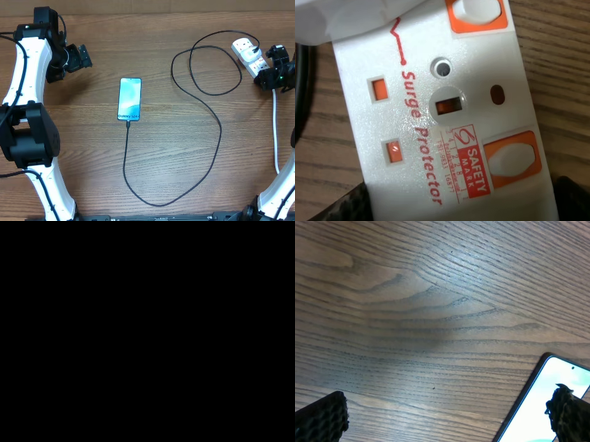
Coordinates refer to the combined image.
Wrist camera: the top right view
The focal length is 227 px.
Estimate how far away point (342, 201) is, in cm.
6.6
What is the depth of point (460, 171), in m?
0.076
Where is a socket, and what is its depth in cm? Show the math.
Pixel: (457, 121)
Opposite edges: (355, 143), (532, 101)
Span in the image = sqrt((532 - 355)^2 + (143 - 101)^2) = 182 px
Real span: about 6.3 cm
Depth = focal length * real span / span in the image = 227 * 6.3 / 182 = 7.9 cm
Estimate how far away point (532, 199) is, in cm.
7.8
